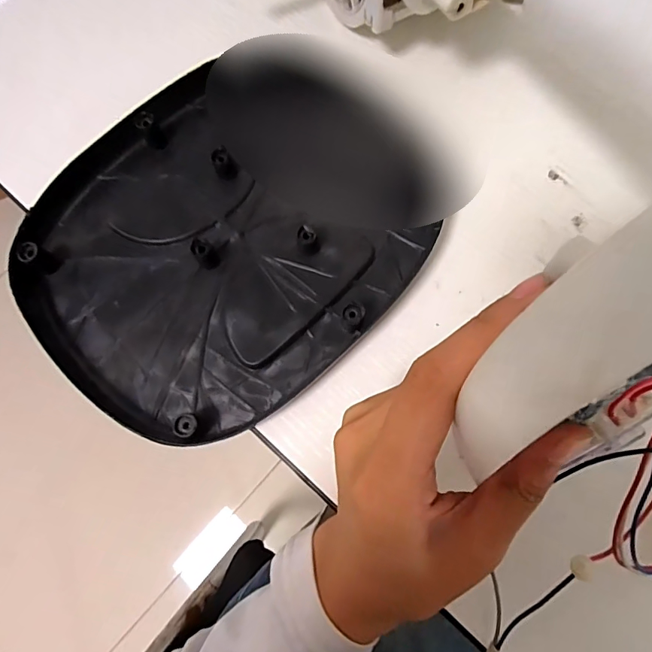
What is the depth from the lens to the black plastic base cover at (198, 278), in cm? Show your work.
Opposite edges: (342, 132), (81, 393)
Physical size across the line of sight ≈ 21.0 cm
Size in the image = √((342 - 81)² + (393 - 132)²) = 369 px
Focal length ≈ 440 px
Depth = focal length · physical size / size in the image = 440 · 21.0 / 369 = 25.0 cm
